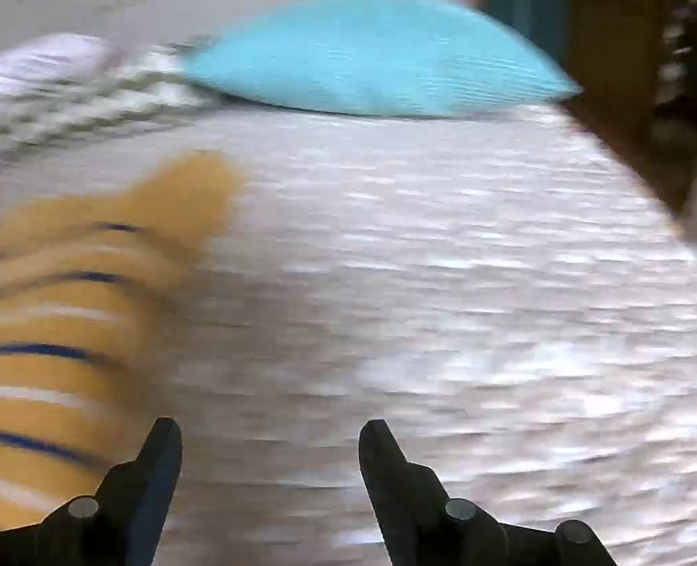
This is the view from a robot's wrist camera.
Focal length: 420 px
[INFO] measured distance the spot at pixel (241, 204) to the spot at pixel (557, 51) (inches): 109
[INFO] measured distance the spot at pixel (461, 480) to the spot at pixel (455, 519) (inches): 4
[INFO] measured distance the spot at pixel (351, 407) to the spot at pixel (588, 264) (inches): 8
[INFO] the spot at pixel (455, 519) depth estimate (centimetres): 7
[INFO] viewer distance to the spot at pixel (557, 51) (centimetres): 215
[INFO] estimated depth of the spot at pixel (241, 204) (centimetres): 31
